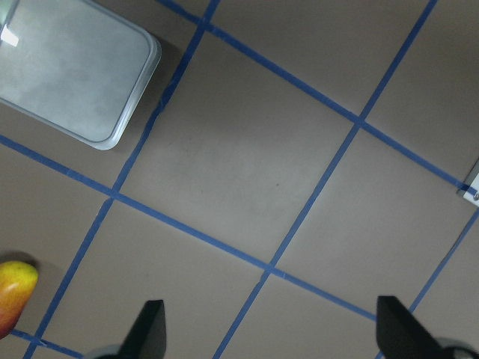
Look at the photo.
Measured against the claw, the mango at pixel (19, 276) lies left.
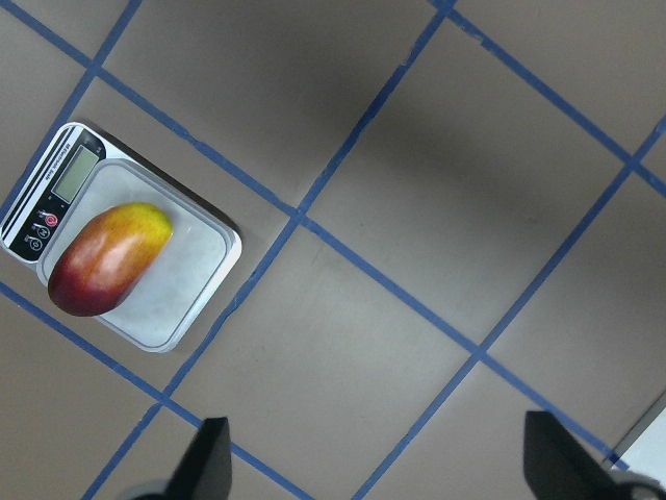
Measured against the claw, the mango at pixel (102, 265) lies left.
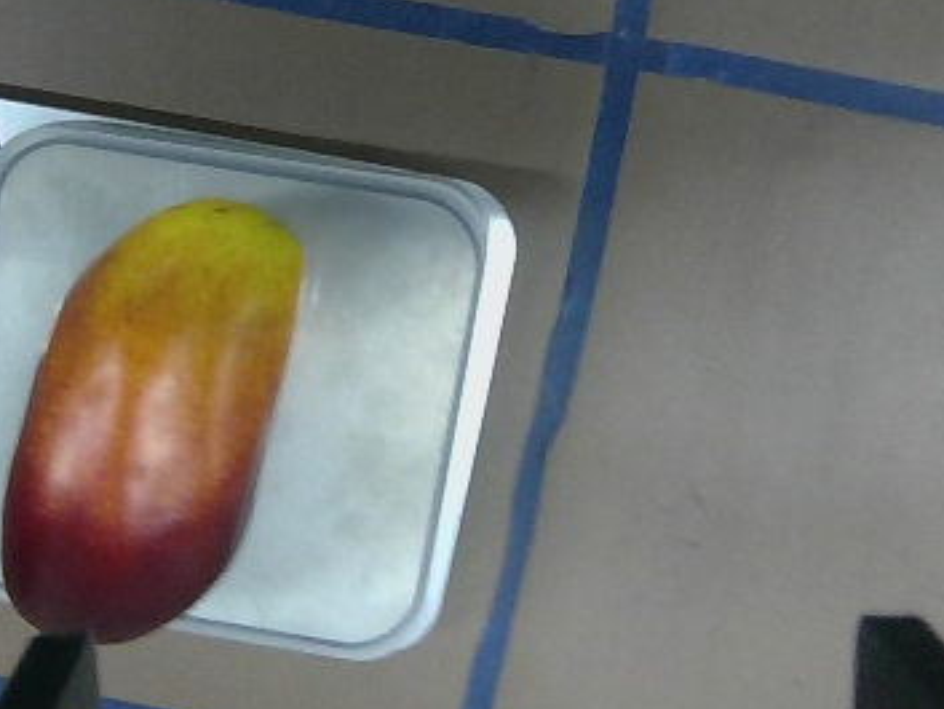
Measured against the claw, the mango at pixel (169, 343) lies left.
